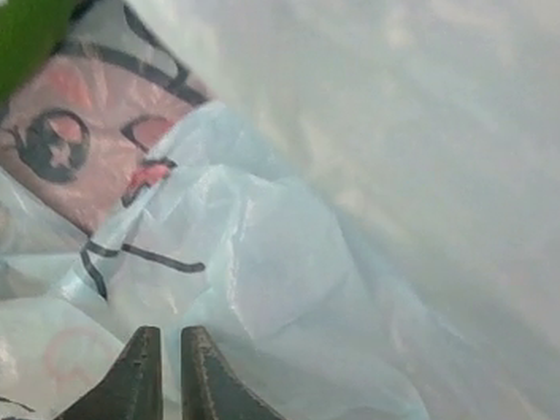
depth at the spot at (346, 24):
0.211 m.
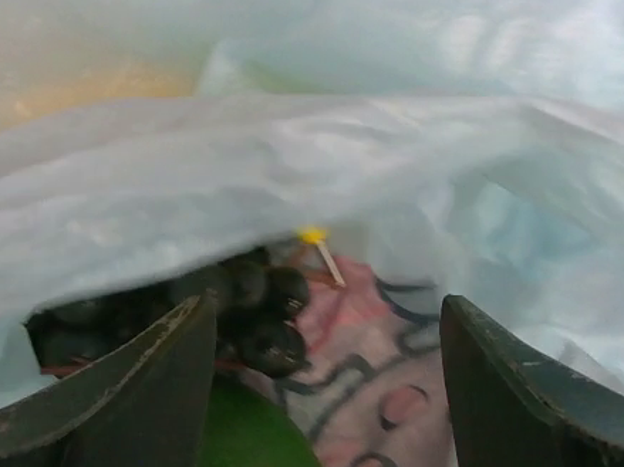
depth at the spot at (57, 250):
0.143 m.
